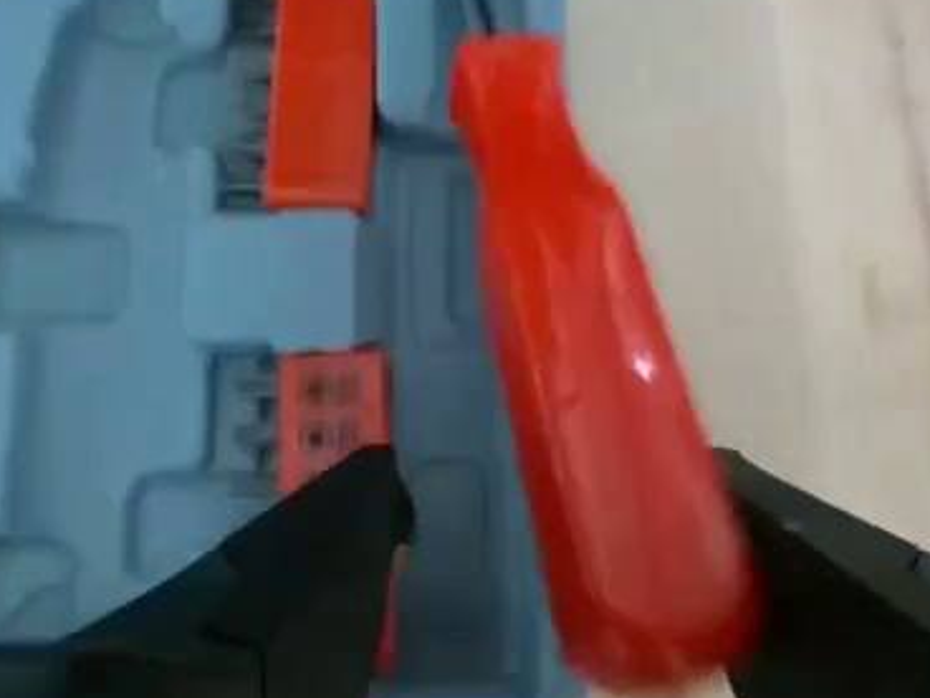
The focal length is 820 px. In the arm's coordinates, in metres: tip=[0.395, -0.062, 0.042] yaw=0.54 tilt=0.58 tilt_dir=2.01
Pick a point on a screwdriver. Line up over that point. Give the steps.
Screwdriver: at (595, 431)
Spot straight below the gripper: (552, 489)
Offset right in the image ≈ 0.000 m
Offset up in the image ≈ 0.004 m
Image right, in the arm's axes = (cos(yaw), sin(yaw)) = (cos(0.54), sin(0.54)) = (0.858, 0.514)
Image up, in the arm's axes = (-sin(yaw), cos(yaw)) = (-0.514, 0.858)
Move = offset right · image right + offset up · image up = 0.000 · (0.858, 0.514) + 0.004 · (-0.514, 0.858) = (-0.002, 0.003) m
New position = tip + move = (0.395, -0.062) + (-0.002, 0.003) = (0.393, -0.059) m
Distance to move = √((-0.002)² + 0.003²) = 0.004 m
Already lined up (within 0.02 m)? 0.004 < 0.02, so yes
